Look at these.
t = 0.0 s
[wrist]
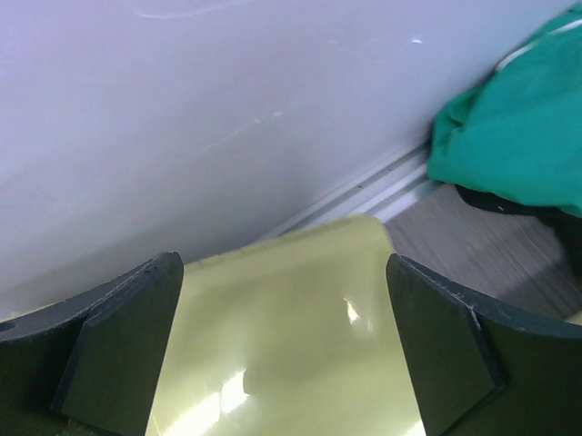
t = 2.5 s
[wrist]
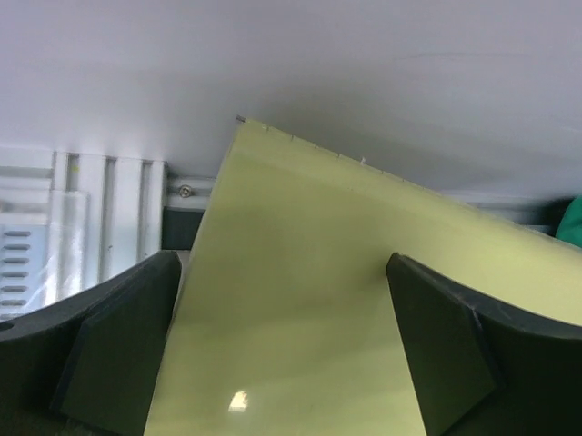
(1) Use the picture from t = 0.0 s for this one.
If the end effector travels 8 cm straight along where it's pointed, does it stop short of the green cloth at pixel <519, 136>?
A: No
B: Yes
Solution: B
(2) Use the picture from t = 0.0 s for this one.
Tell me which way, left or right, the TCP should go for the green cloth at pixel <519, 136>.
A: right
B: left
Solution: A
